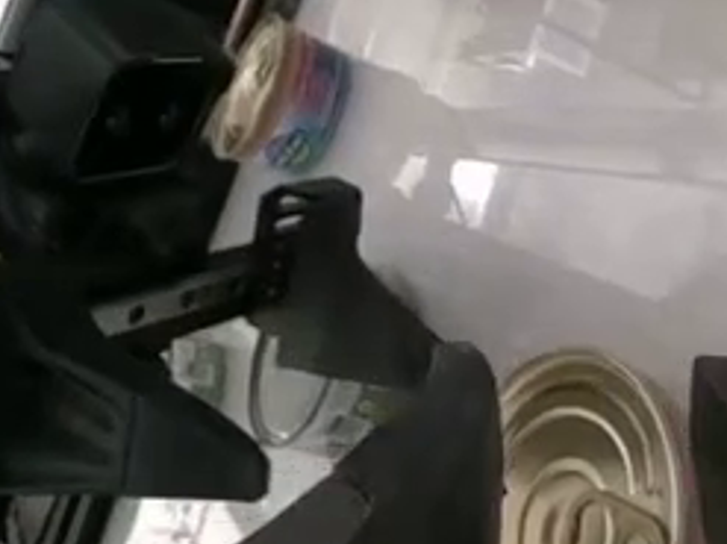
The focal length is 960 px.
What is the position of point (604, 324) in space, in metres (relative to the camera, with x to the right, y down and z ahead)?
(0.075, 0.016, 0.286)

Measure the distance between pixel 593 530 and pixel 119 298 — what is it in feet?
0.488

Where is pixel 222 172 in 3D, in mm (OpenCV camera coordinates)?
(-93, -69, 662)

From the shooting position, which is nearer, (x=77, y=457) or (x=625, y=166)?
(x=77, y=457)

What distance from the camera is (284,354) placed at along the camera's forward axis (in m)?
0.330

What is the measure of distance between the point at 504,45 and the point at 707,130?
0.460 ft

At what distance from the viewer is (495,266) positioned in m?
0.349

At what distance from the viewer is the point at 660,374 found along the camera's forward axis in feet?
0.848

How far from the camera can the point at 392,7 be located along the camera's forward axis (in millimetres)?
511

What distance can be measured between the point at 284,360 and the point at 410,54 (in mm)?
205

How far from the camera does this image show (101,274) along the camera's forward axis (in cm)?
27.8

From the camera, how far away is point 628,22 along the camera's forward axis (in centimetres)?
31.9

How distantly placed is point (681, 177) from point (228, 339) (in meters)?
0.335

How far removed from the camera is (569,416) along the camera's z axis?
0.716 ft

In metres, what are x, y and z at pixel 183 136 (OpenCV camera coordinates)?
(-0.054, -0.042, 0.301)

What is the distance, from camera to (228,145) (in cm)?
54.3

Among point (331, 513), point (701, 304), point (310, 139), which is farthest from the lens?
point (310, 139)

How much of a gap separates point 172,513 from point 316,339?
293 mm

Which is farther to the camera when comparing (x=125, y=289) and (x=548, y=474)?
(x=125, y=289)

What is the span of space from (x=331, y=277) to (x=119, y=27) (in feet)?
0.324

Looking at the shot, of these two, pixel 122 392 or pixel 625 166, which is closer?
pixel 122 392

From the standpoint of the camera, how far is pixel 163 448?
8.97 inches

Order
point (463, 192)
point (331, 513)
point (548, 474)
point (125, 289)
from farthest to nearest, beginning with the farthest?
point (463, 192)
point (125, 289)
point (548, 474)
point (331, 513)
